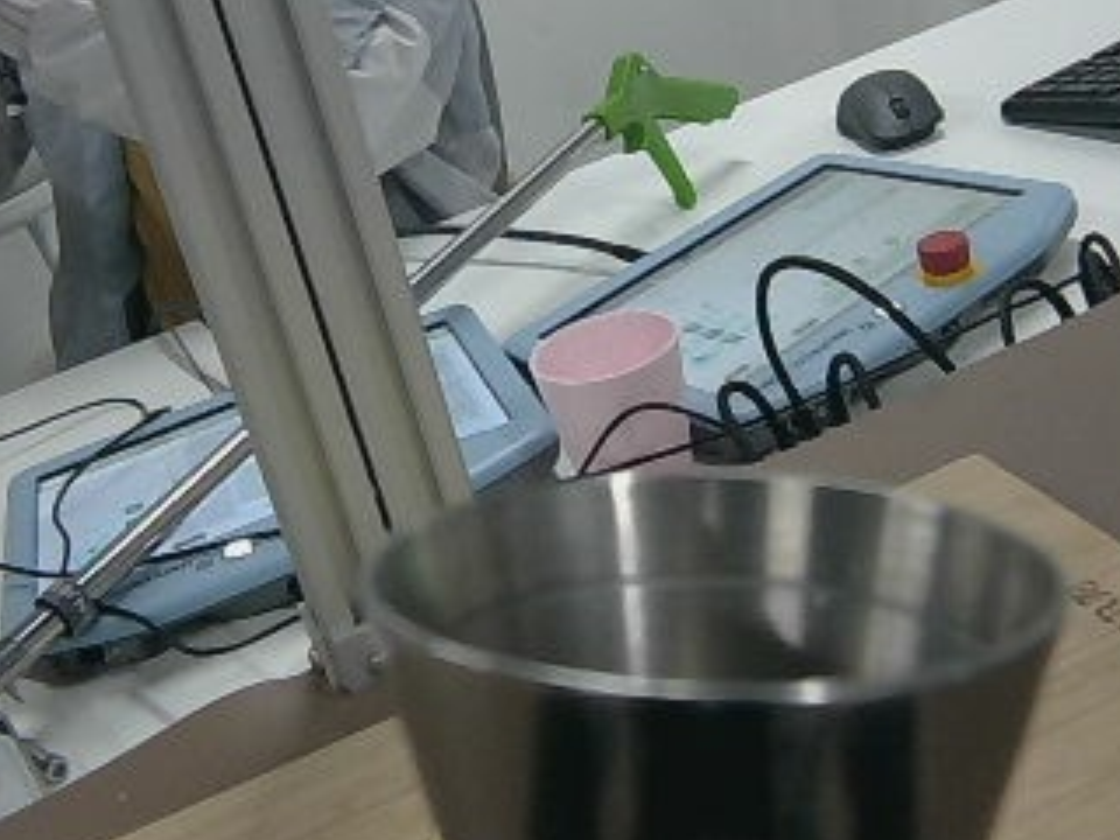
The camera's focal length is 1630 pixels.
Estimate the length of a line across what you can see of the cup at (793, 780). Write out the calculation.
Physical span ≈ 5.5 cm
Edges: (421, 780), (1006, 780)
Apparent span = 1006 - 421 = 585 px
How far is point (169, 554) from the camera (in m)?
0.819
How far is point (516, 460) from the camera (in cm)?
82.7
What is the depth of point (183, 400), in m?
1.084
